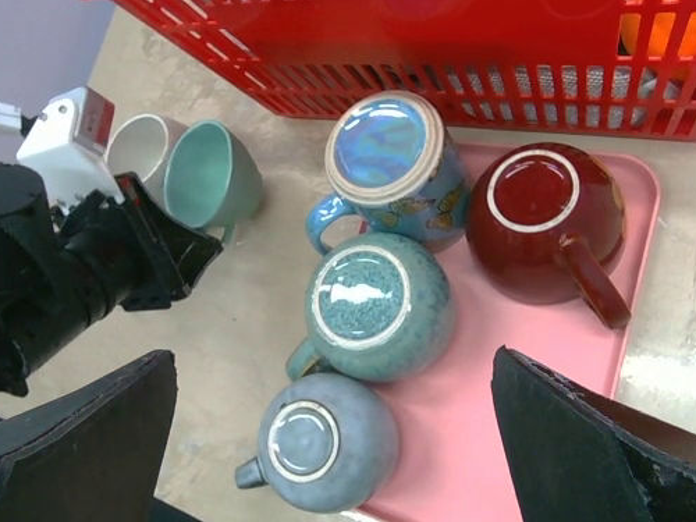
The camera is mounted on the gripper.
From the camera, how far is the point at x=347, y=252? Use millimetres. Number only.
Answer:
383
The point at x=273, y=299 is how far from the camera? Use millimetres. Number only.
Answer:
503
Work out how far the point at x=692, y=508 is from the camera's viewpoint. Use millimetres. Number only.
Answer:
64
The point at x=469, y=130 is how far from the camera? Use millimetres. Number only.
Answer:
470
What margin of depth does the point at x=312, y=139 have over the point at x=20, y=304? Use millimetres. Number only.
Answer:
235
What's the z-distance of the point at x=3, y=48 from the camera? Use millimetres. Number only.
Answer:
648
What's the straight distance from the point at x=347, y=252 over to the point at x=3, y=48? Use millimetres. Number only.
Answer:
543
